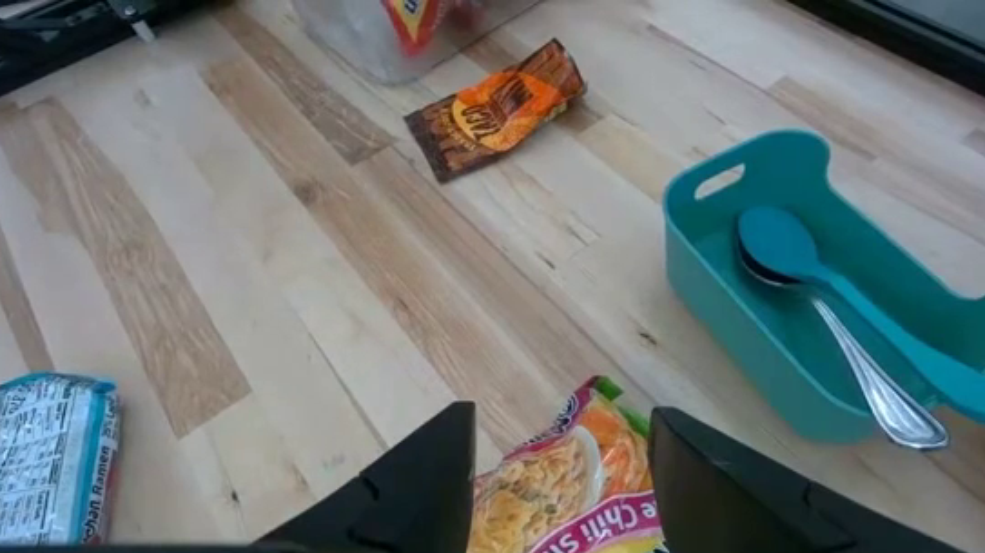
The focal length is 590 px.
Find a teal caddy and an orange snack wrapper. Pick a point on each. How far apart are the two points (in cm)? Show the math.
Teal caddy: pixel (755, 352), depth ≈ 27.7 cm
Orange snack wrapper: pixel (496, 109), depth ≈ 42.4 cm
Gap across the image ≈ 21.0 cm
Depth gap = 42.4 - 27.7 = 14.7 cm
Straight-line distance = √(gap across the image² + depth gap²) = √(21.0² + 14.7²) = 25.6 cm
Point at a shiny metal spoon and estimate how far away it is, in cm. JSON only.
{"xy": [882, 392], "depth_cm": 23.7}
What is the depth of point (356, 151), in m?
0.43
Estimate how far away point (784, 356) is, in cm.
25.1
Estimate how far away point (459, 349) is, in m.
0.33
